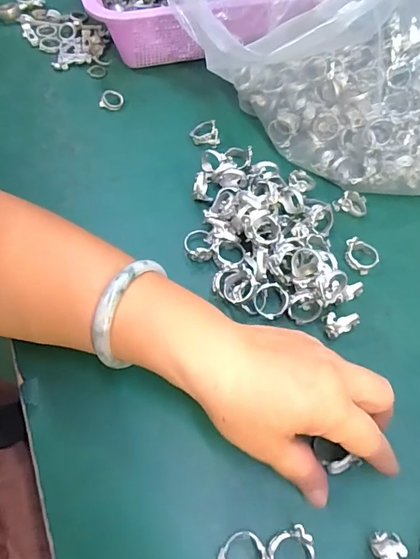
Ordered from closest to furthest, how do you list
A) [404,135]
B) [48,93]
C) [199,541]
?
[199,541] < [404,135] < [48,93]

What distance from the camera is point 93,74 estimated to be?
1.451 feet

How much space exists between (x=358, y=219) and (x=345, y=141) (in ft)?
0.250

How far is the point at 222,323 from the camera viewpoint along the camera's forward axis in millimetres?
263

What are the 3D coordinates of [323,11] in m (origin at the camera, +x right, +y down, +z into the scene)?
(0.075, -0.177, 0.261)

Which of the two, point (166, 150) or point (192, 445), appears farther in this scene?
point (166, 150)

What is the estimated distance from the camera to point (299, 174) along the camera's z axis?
0.384 meters

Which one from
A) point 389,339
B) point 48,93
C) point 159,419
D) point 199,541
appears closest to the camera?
point 199,541

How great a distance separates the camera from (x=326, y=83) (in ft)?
1.250

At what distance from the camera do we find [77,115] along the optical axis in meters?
0.412

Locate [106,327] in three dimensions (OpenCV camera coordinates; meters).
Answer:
(-0.058, 0.025, 0.252)

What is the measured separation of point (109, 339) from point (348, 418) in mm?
137

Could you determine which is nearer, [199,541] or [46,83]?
[199,541]

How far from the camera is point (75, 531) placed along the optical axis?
0.269 meters

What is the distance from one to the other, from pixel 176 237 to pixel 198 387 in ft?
0.499

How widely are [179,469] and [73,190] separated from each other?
236 mm

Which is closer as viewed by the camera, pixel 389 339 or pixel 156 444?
pixel 156 444

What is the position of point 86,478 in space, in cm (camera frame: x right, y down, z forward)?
(-7.3, 11.7, 28.2)

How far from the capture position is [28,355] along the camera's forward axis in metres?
0.305

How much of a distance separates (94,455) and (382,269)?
9.84 inches

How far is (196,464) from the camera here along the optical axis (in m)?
0.286

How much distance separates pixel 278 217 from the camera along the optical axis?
0.352m

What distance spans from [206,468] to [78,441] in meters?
0.082
